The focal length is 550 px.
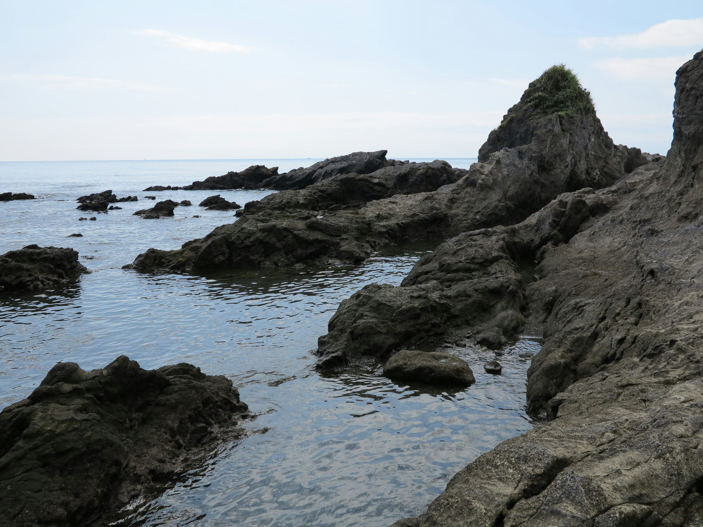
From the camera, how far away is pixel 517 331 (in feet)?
50.9

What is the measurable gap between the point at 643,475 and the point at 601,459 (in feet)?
1.60

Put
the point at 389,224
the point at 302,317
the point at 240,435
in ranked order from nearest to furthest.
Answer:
the point at 240,435 → the point at 302,317 → the point at 389,224

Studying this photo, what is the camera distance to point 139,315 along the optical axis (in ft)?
62.3

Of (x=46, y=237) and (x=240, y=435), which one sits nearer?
(x=240, y=435)

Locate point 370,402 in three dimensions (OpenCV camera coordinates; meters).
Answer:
(0.38, 2.87, 11.34)

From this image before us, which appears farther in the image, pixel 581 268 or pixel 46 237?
pixel 46 237

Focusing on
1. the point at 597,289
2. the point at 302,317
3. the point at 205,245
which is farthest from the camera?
the point at 205,245

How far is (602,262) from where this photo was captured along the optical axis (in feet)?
56.8

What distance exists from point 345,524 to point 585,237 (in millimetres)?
16578

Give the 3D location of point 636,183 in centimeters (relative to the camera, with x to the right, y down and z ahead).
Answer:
(1272, -355, 2456)

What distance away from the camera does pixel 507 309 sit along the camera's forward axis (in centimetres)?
1619

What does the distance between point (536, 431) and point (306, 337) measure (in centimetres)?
968

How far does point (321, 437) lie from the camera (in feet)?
32.8

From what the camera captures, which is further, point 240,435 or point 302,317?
point 302,317

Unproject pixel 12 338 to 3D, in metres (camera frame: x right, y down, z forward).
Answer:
(-10.32, 2.28, 16.73)

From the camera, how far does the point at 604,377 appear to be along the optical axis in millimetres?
9172

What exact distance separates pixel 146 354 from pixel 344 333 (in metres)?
5.51

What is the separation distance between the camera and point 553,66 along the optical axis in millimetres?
37812

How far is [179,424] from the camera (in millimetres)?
9438

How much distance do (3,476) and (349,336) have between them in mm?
8288

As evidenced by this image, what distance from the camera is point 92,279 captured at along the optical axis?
25469 mm

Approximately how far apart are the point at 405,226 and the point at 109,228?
1005 inches
